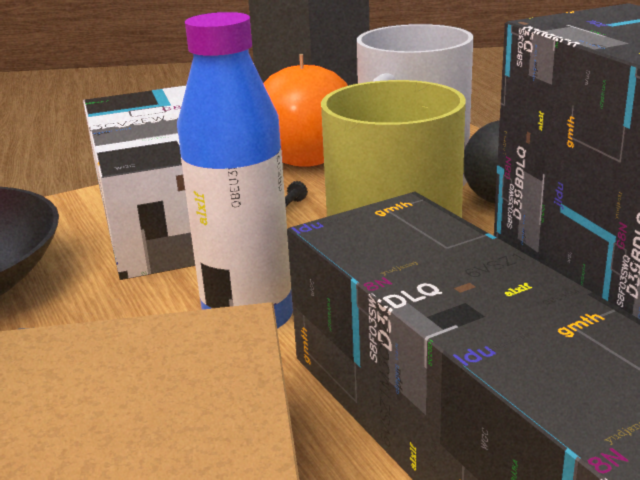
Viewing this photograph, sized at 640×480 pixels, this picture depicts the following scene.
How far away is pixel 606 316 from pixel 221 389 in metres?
0.143

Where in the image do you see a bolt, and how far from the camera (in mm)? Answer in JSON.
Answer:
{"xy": [295, 192], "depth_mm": 576}

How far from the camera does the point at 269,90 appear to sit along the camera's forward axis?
23.97 inches

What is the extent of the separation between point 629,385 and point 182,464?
147 mm

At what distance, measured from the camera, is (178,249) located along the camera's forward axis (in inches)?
19.60

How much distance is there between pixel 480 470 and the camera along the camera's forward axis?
28.6cm

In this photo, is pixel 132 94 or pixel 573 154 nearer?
pixel 573 154

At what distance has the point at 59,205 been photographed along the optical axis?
1.965 feet

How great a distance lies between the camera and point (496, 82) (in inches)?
130.24

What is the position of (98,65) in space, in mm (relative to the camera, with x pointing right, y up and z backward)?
(-1022, 805, -3819)

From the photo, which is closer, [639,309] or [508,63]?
[639,309]

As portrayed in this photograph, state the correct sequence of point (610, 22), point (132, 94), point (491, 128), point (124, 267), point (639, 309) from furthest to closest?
point (132, 94), point (491, 128), point (124, 267), point (610, 22), point (639, 309)

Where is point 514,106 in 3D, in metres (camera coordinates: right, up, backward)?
(0.083, 0.057, -0.352)

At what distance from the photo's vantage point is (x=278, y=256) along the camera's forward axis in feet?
1.393

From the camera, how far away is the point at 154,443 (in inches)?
11.02

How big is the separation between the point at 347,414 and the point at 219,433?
0.104 metres

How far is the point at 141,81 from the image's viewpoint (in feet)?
11.725

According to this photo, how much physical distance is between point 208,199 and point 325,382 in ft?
0.341
